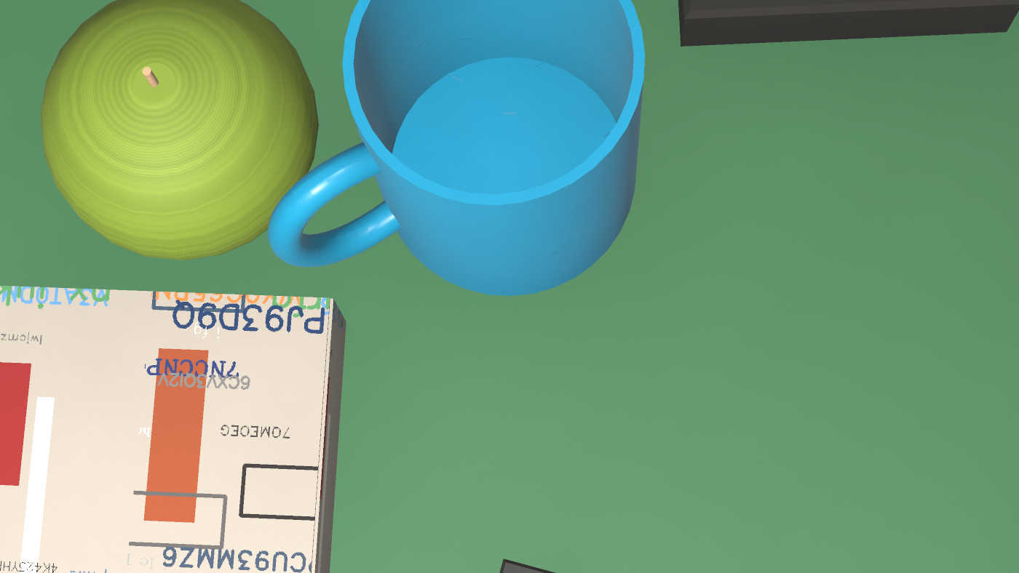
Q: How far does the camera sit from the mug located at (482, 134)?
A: 65 centimeters
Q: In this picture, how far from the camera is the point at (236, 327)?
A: 60 centimeters
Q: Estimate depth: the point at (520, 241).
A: 57 centimeters
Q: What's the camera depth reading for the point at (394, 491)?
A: 63 centimeters
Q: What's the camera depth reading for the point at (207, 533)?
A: 59 centimeters
